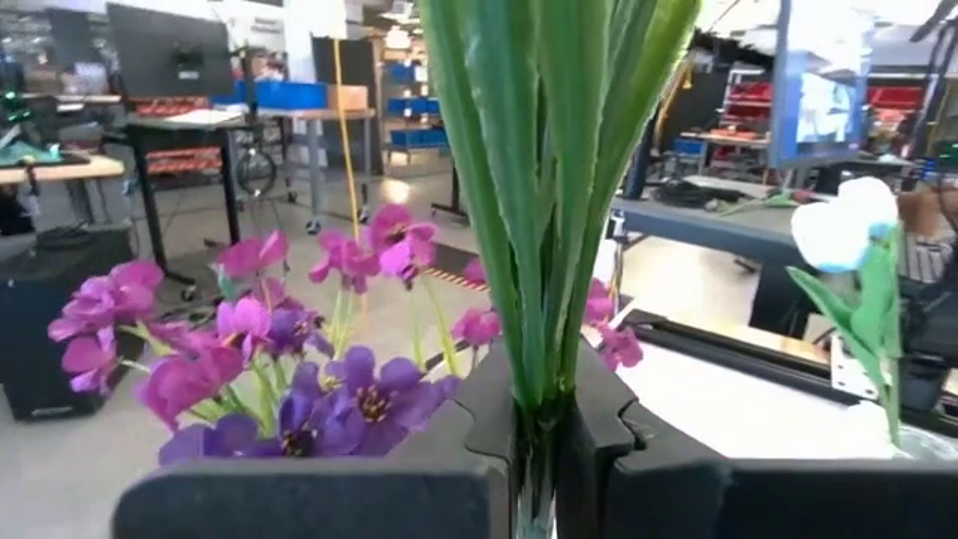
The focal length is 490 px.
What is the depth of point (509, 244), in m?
0.075
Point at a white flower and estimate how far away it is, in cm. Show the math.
Position in the image: (836, 225)
Edges: (833, 199), (864, 256)
Apparent span = sqrt((864 - 833)^2 + (256 - 199)^2) = 65 px
Real span ≈ 4.1 cm
Depth = focal length * real span / apparent span = 490 * 4.1 / 65 = 30.9 cm
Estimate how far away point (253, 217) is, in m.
4.041
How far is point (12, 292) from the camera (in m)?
1.655
